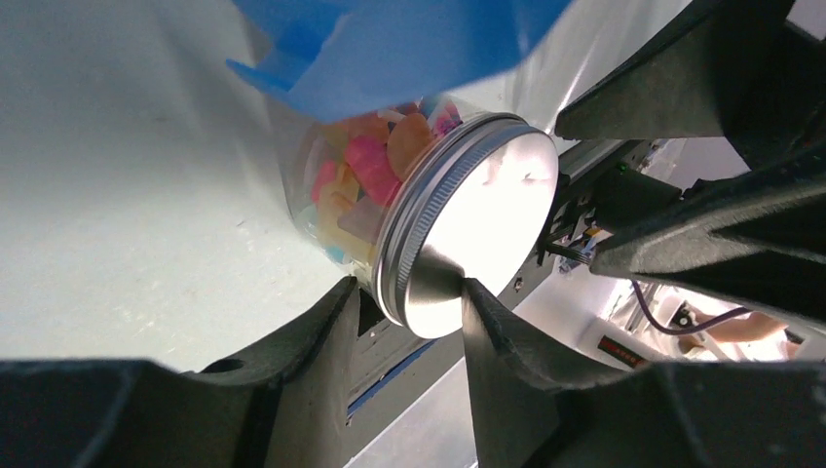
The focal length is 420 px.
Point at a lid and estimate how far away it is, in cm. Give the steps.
Location: (469, 214)
Edge pixels: (403, 324), (524, 122)
Span in the image = √((524 - 403)² + (324 - 122)²) = 235 px
Real span ≈ 7.3 cm
Depth = focal length · real span / span in the image = 420 · 7.3 / 235 = 13.0 cm
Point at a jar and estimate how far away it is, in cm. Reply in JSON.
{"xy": [420, 180], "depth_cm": 11.9}
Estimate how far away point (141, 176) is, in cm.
11.8
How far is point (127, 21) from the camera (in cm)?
9.9
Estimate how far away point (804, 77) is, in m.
0.155
